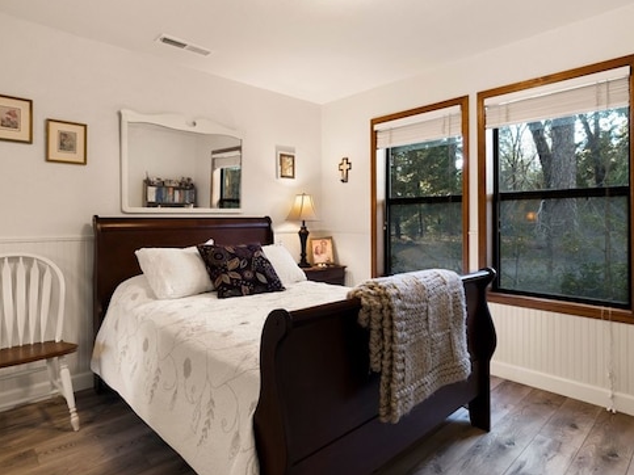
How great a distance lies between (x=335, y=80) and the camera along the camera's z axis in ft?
11.7

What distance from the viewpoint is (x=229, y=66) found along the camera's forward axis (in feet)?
10.7

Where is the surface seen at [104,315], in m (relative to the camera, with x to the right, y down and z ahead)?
(-1.39, 0.51, 2.70)

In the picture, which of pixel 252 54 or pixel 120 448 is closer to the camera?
pixel 120 448

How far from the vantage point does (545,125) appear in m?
2.80

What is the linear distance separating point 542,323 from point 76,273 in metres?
3.22

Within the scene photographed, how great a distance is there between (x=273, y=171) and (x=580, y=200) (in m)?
2.56

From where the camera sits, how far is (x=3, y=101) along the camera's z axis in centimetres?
249

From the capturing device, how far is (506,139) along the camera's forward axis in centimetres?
301

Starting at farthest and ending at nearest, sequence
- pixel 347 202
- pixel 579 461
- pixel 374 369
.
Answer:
1. pixel 347 202
2. pixel 579 461
3. pixel 374 369

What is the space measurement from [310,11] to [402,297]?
1.84 m

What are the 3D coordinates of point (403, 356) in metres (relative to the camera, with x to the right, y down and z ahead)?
(0.33, 0.45, 1.52)

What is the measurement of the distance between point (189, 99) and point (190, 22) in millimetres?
821

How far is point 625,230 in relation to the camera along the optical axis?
246cm

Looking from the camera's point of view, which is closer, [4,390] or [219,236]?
[4,390]

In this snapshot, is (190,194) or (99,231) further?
(190,194)

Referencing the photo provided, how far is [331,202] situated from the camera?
13.9 ft

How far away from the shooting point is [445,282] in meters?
1.80

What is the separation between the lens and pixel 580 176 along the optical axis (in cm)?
265

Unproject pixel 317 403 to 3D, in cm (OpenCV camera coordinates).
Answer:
(0, 57, 140)

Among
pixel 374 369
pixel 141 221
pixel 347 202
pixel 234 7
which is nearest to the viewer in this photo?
pixel 374 369

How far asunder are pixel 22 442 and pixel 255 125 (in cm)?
280

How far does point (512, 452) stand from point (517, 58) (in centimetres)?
251
